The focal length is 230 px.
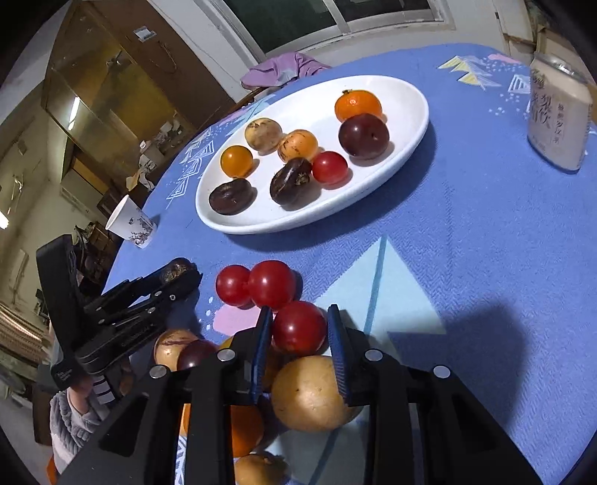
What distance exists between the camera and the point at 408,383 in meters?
0.07

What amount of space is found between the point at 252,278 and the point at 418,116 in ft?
0.58

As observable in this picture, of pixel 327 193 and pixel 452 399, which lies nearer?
pixel 452 399

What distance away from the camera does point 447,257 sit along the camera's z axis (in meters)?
0.12

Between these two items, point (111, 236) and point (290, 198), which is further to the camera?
point (111, 236)

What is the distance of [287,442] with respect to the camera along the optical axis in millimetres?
103

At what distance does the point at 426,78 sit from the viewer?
0.21 meters

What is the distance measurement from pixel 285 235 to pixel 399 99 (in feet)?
0.59

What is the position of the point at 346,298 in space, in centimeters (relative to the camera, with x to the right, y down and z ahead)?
(2.8, 2.7, 13.6)

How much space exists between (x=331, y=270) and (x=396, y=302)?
0.157ft

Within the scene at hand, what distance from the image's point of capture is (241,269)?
15.8cm

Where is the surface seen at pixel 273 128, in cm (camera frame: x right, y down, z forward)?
(-3.1, -14.6, 23.7)

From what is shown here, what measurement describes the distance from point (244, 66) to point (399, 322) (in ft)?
4.91

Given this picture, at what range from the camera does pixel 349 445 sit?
0.290ft

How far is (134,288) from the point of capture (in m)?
0.20

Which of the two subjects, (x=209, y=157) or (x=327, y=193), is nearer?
(x=327, y=193)

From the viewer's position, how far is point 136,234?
0.32 meters

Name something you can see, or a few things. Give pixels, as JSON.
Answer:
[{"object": "pale drink can", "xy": [558, 123]}]
